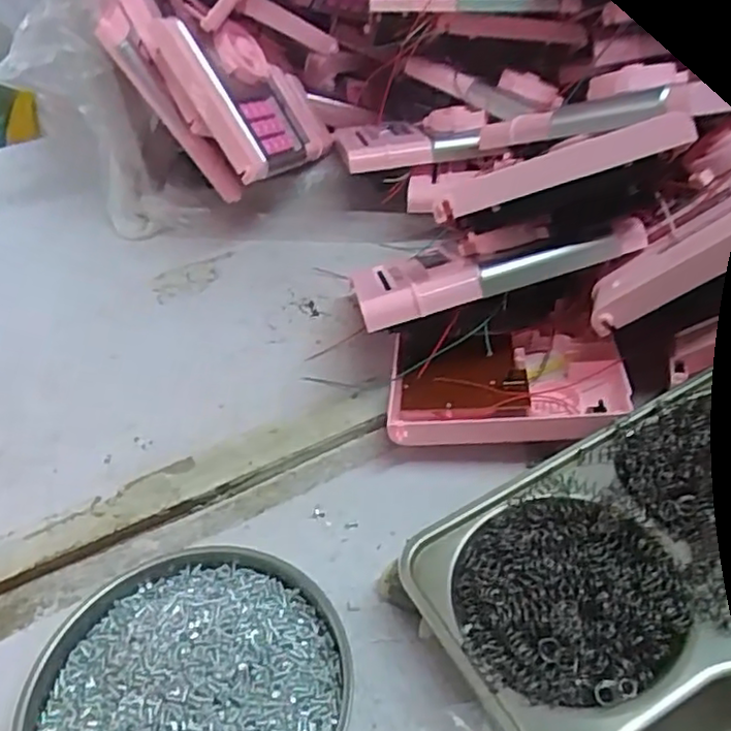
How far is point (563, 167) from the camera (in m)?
0.35
